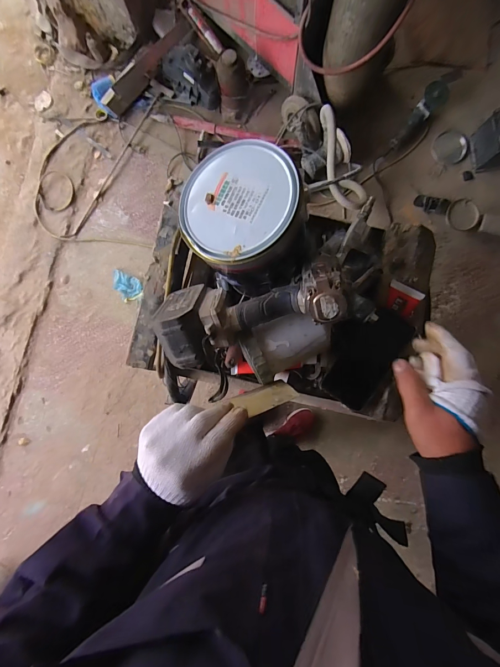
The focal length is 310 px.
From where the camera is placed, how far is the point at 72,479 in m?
1.41

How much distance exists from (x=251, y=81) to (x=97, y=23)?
69.0 cm

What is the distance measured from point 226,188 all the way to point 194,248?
82mm

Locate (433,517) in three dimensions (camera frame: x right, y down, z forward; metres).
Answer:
(0.215, 0.216, 0.368)

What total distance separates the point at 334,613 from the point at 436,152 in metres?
1.75

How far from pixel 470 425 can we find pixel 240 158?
40.0cm

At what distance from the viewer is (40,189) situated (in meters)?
1.40

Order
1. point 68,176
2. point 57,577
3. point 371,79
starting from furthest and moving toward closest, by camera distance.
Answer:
point 68,176 > point 371,79 > point 57,577

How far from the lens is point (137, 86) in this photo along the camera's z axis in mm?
1358

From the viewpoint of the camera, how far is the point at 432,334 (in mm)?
389

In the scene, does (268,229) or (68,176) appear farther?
(68,176)

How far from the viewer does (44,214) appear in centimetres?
141.2

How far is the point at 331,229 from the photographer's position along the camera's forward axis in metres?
0.55

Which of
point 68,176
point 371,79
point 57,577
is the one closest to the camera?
point 57,577

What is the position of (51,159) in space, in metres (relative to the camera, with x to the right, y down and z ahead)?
(-0.889, -0.780, 1.404)

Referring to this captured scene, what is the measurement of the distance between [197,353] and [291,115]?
4.184 ft

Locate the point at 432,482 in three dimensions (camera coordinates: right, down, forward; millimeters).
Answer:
(214, 175, 368)

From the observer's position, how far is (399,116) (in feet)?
4.53

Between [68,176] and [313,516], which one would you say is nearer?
[313,516]

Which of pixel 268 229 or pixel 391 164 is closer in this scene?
pixel 268 229

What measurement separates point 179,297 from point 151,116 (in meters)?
1.36

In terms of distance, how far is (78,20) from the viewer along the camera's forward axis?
1.29 m

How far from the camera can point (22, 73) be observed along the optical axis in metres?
1.40
